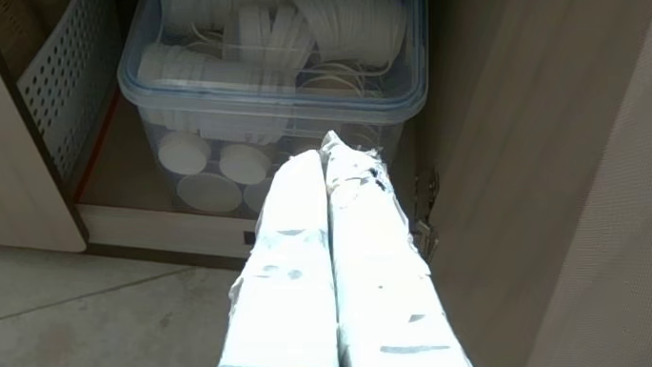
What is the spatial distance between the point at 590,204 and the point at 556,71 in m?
0.082

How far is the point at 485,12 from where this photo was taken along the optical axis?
47.7 centimetres

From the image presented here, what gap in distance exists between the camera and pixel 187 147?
0.652m

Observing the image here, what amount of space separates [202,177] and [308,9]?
0.221 metres

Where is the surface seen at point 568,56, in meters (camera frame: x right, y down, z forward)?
(0.126, -0.066, 0.333)

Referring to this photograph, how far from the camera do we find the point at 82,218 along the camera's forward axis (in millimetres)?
712

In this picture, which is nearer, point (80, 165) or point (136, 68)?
point (136, 68)

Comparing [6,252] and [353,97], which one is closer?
[353,97]

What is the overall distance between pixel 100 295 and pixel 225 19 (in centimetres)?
38.2

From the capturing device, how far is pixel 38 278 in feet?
2.545

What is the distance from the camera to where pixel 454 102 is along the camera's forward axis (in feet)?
1.831

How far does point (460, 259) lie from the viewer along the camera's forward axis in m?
0.527

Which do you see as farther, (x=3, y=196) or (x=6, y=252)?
(x=6, y=252)

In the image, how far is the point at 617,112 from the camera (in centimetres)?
28.6

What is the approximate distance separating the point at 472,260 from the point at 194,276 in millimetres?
421

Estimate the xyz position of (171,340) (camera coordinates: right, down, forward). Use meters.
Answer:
(-0.191, 0.194, 0.738)

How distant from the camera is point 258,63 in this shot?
2.075 feet

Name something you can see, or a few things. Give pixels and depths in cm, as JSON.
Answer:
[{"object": "perforated white basket", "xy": [68, 59], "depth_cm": 68.9}]
